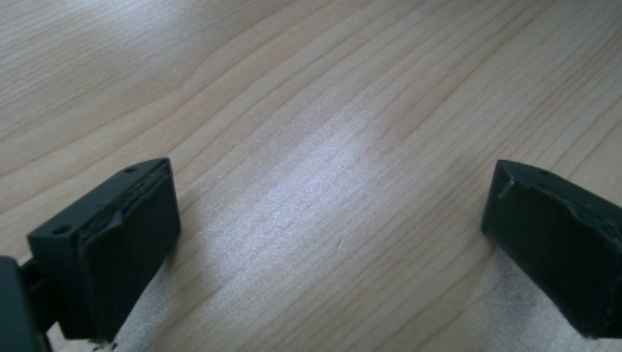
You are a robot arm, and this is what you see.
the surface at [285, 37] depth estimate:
13 cm.
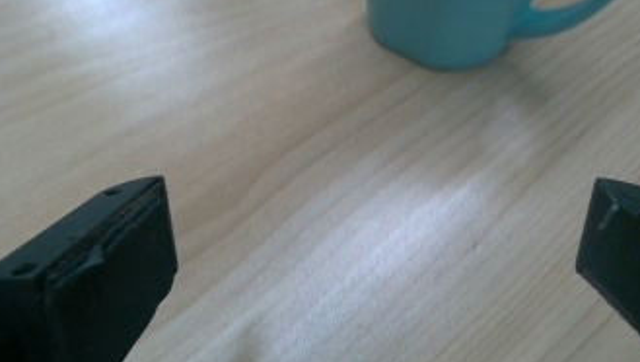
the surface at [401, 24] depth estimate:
18 cm.
